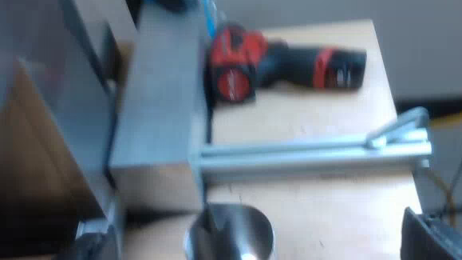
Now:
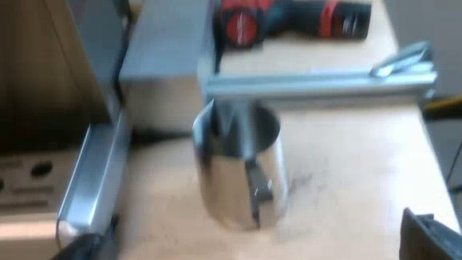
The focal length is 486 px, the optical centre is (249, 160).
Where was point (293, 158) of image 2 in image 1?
[288, 239]
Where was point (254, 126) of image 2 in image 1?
[247, 226]
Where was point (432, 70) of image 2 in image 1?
[427, 139]
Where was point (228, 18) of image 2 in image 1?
[219, 74]
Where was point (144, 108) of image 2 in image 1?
[136, 191]
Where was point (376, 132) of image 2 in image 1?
[372, 208]
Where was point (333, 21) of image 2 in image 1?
[326, 73]
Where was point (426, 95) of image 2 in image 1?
[422, 164]
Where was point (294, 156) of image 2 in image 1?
[290, 237]
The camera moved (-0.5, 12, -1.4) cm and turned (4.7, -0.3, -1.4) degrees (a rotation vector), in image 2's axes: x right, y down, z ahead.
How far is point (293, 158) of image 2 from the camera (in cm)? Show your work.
In image 1: (288, 239)
Lens distortion: small
Without the rotation = (288, 239) rotated by (-4.7, 0.3, 1.4) degrees = (289, 282)
Disparity in y = 282 − 158 = 124 px
Pixels from centre = 282 − 160 = 122 px
Depth = (focal length × move down − pixels from centre × move ahead) ÷ disparity = (486 × 12 − 122 × (-1.4)) ÷ 124 = (5832 − (-170.8)) ÷ 124 = 6002.8 ÷ 124 = 48.4 cm
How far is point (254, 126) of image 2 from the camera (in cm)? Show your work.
In image 1: (247, 226)
Lens distortion: small
Without the rotation = (247, 226) rotated by (-4.7, 0.3, 1.4) degrees = (247, 267)
Disparity in y = 267 − 126 = 141 px
Pixels from centre = 267 − 160 = 107 px
Depth = (focal length × move down − pixels from centre × move ahead) ÷ disparity = (486 × 12 − 107 × (-1.4)) ÷ 141 = (5832 − (-149.8)) ÷ 141 = 5981.8 ÷ 141 = 42.4 cm
